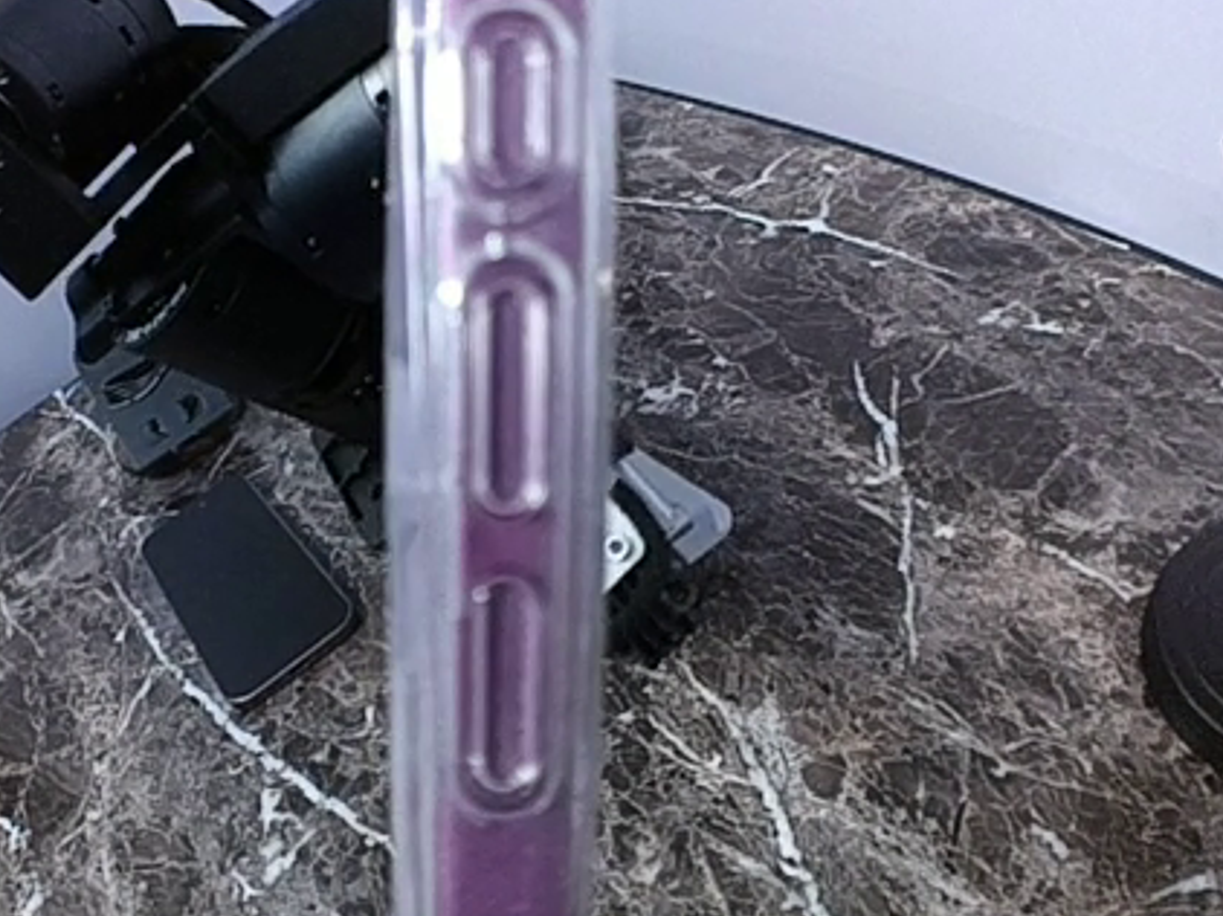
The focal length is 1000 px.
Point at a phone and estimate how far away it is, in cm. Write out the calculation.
Location: (259, 598)
Edge pixels: (187, 628), (307, 542)
Size in the image = √((307 − 187)² + (628 − 542)²) = 148 px
Real size ≈ 7.2 cm
Distance from the camera = focal length × real size / size in the image = 1000 × 7.2 / 148 = 48.6 cm
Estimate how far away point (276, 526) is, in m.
0.489
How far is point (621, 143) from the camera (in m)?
0.689
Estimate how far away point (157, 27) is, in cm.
22.3
